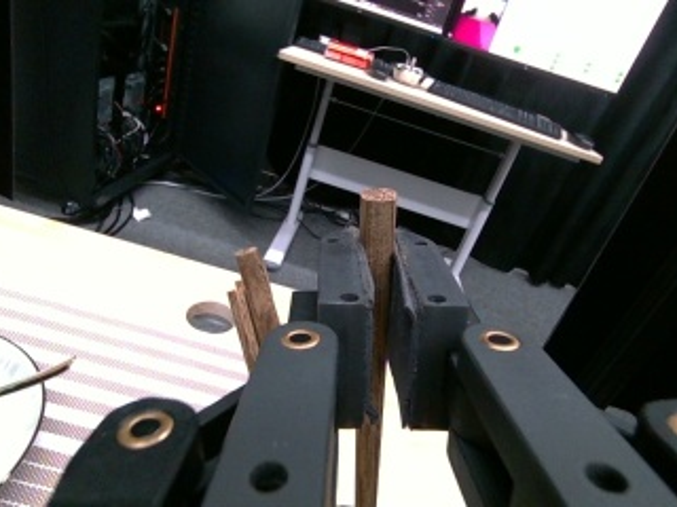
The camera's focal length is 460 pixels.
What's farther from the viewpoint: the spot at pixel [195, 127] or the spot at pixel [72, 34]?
The more distant is the spot at pixel [195, 127].
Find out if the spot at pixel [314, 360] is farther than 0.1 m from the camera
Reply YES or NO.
NO
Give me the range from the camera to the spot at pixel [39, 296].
0.42 m, roughly.
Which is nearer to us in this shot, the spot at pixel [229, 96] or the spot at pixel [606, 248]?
The spot at pixel [606, 248].
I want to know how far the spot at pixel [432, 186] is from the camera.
The camera is 1.86 m from the spot at pixel [432, 186].
